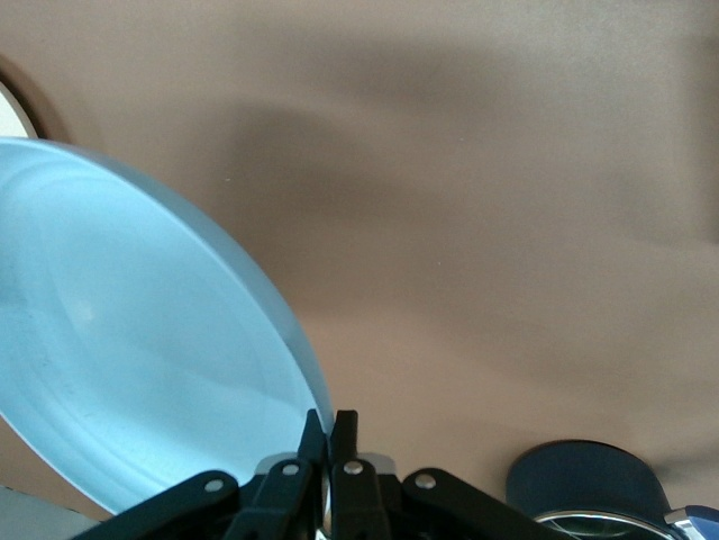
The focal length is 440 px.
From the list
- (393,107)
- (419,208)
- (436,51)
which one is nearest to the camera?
(436,51)

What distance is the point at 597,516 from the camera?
0.37m

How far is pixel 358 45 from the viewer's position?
0.33m

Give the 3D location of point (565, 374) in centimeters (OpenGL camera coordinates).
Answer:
(19.7, -9.9, -41.9)

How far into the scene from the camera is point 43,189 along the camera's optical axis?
15.4cm

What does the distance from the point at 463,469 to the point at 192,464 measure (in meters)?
0.39

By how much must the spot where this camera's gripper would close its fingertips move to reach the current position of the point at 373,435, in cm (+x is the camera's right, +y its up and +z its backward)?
(2.4, -13.8, -35.9)

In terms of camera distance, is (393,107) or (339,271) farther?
(339,271)

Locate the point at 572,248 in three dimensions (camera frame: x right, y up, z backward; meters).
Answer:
(0.176, 0.020, -0.363)

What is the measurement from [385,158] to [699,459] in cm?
42.4

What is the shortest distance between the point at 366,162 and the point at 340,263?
0.10 meters

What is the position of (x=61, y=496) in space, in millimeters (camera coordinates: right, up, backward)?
(-564, -421, -808)

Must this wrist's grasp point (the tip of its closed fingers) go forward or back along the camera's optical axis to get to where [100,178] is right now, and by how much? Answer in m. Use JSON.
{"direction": "back", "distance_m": 0.019}

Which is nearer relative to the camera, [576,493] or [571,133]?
[571,133]

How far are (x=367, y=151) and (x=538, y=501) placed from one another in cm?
36.2

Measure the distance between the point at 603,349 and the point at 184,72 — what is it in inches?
17.75

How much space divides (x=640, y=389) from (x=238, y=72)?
46.4 cm

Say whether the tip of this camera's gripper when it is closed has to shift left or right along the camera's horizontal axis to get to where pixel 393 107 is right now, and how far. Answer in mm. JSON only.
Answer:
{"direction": "right", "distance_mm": 36}

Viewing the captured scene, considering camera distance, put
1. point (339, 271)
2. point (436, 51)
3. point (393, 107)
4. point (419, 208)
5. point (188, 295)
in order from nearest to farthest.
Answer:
point (188, 295)
point (436, 51)
point (393, 107)
point (419, 208)
point (339, 271)

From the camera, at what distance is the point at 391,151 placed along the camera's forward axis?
1.191 feet

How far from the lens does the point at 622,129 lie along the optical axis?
31.5 centimetres

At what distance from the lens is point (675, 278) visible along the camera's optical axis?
13.91 inches

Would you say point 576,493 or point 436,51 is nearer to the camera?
point 436,51

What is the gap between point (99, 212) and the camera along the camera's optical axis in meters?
0.15

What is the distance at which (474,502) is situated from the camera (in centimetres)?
10.0

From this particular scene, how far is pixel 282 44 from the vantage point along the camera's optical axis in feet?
1.14

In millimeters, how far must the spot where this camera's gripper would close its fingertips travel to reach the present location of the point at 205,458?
89
